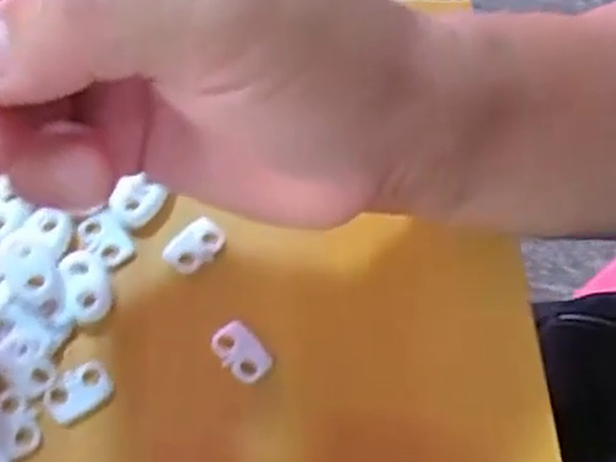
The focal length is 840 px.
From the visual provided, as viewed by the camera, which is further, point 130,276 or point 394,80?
point 130,276

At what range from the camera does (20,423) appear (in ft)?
0.76

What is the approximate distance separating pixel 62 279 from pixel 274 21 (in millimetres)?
121

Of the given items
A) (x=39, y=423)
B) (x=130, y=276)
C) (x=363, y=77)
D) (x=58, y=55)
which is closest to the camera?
(x=58, y=55)

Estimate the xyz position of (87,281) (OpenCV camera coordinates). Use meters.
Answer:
(-0.066, 0.015, 0.249)

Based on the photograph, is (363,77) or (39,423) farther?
(39,423)

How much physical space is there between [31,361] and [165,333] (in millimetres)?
39

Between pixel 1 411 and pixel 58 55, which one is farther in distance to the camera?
pixel 1 411

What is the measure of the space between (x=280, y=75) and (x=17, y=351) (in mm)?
121

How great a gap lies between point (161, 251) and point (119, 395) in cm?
4.7

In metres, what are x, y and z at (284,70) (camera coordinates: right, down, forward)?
(-0.005, -0.032, 0.165)

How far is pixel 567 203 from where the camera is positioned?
259mm

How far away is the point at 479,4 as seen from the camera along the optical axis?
1.07 metres

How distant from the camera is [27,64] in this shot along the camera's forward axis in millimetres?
153

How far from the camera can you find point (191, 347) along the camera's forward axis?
0.25 metres

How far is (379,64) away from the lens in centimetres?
17.8

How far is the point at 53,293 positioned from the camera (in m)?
0.24

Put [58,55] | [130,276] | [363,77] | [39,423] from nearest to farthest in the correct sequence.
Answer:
1. [58,55]
2. [363,77]
3. [39,423]
4. [130,276]

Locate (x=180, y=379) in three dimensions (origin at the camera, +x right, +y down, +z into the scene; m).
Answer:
(-0.037, 0.043, 0.243)

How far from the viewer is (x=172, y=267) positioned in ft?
0.85

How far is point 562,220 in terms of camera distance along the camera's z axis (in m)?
0.26
